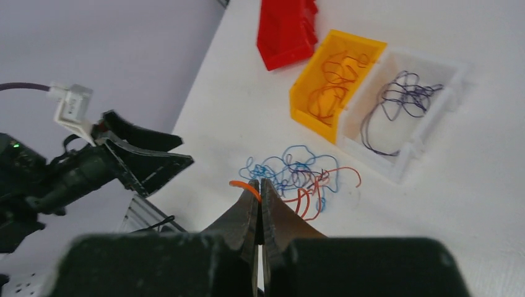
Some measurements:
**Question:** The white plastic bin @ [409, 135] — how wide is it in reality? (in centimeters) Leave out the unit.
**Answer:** 12.5

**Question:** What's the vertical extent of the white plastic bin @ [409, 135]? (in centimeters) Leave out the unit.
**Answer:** 8.2

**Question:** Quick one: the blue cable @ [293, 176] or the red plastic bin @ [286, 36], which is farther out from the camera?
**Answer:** red plastic bin

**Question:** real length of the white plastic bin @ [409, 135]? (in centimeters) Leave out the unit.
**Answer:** 18.1

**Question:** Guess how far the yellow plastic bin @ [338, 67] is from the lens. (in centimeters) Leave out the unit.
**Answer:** 53.2

